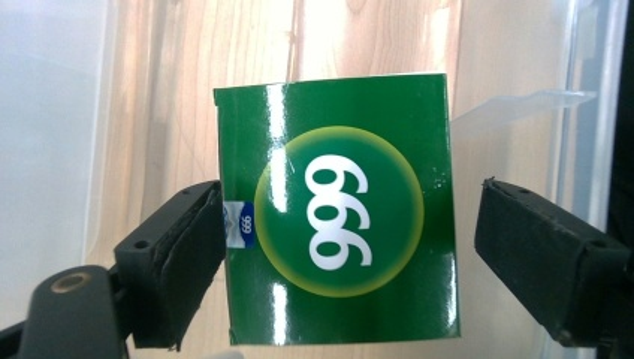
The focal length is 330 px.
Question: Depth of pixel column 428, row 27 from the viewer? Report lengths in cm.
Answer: 17.9 centimetres.

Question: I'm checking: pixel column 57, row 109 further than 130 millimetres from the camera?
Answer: Yes

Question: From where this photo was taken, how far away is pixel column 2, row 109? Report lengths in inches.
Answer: Roughly 8.0 inches.

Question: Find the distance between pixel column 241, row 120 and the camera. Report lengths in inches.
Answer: About 4.2 inches from the camera.

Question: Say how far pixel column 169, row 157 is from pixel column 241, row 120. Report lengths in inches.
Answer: Looks like 4.3 inches.

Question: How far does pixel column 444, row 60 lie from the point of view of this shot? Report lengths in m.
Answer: 0.179 metres.

